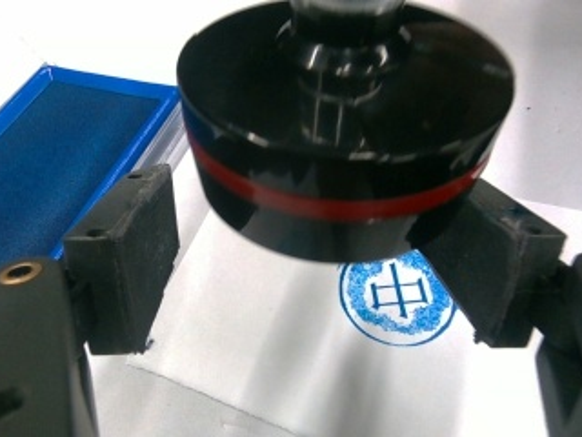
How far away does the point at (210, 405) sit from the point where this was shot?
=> I'd say 4.9 inches.
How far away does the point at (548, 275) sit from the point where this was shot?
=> I'd say 2.5 inches.
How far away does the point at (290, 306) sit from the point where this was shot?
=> I'd say 5.4 inches.
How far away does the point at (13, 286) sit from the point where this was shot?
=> I'd say 2.1 inches.
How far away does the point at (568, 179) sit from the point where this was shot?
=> I'd say 6.2 inches.
